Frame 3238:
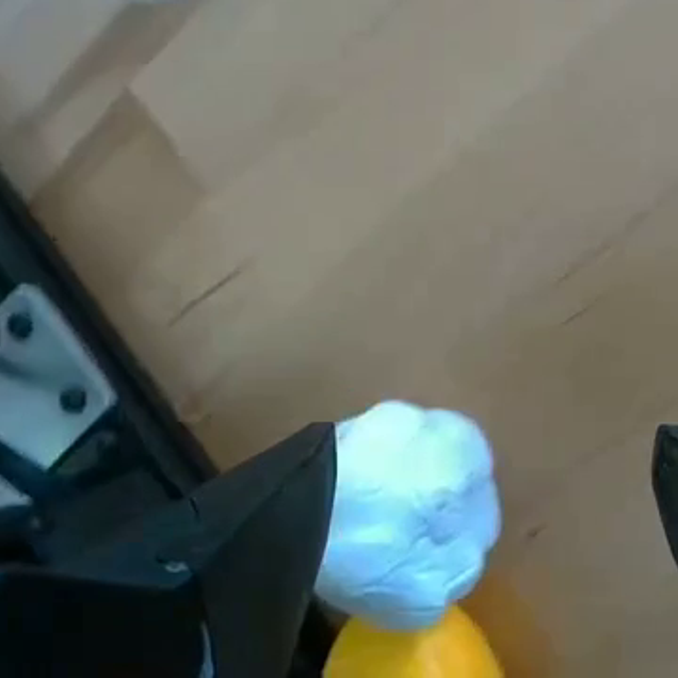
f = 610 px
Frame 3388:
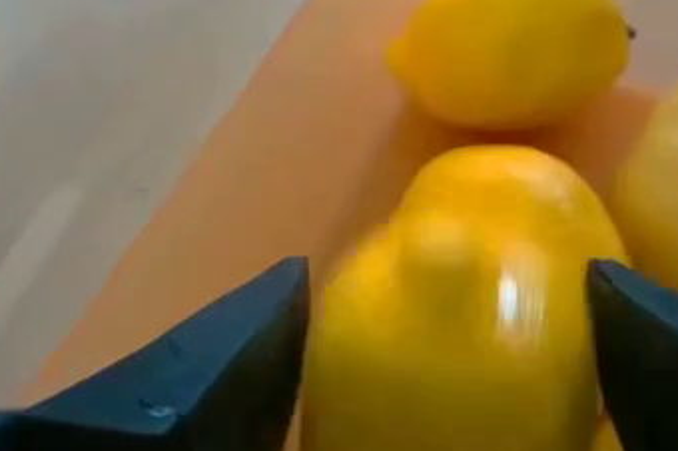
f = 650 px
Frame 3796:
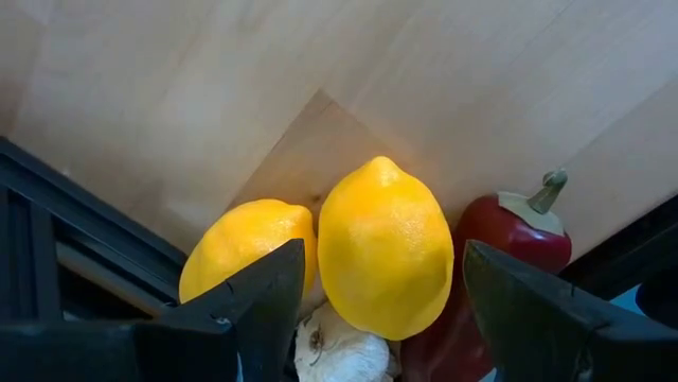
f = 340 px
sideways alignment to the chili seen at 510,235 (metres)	right: 0.051
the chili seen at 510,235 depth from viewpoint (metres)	0.124
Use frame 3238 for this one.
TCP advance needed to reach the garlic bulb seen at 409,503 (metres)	0.031
